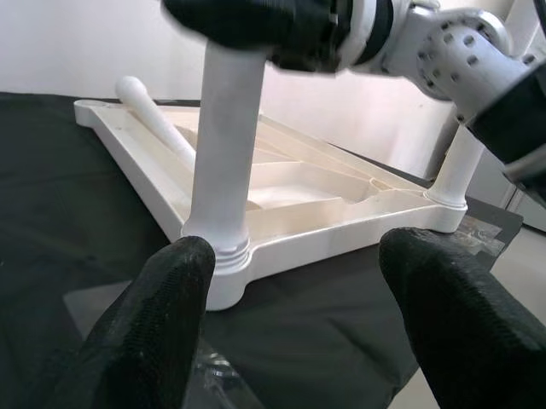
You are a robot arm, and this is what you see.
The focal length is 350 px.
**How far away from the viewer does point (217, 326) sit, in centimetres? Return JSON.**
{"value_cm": 24.4}

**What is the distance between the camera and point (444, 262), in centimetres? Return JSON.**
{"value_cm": 7.6}

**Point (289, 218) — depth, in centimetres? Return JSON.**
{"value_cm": 36.4}

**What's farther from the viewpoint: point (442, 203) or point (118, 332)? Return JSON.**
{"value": "point (442, 203)"}

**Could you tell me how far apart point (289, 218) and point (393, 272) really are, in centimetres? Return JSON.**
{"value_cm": 26.9}

